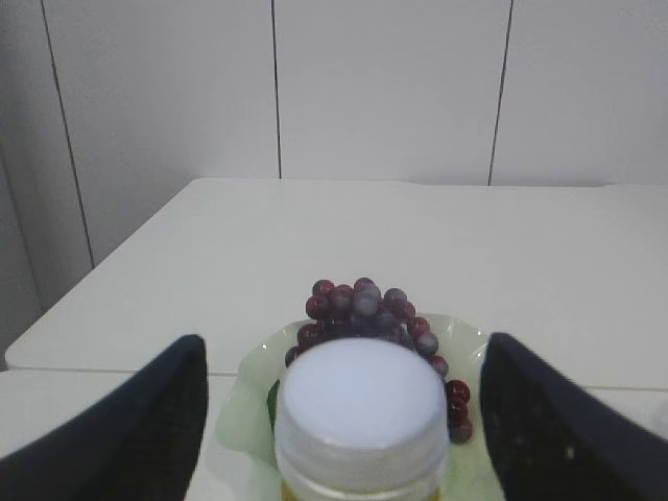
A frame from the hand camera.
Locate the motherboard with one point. I can't spot any motherboard.
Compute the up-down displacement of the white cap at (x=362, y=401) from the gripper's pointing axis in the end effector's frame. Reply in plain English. In the wrist view, the vertical jog that puts the tool tip in line with the white cap at (x=362, y=401) is 4 mm down.
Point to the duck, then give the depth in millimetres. I don't see the duck anywhere in the frame.
